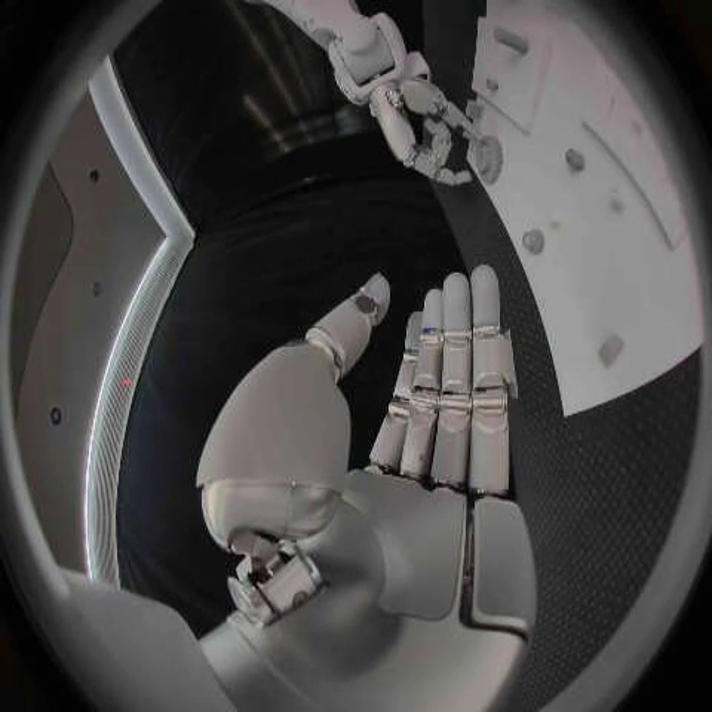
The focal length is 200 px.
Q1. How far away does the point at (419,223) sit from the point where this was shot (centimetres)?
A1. 90.9

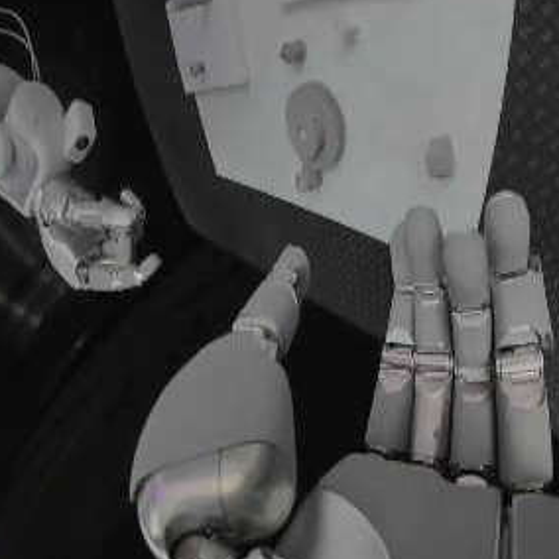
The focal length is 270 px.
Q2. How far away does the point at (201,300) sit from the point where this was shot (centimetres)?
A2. 109.2

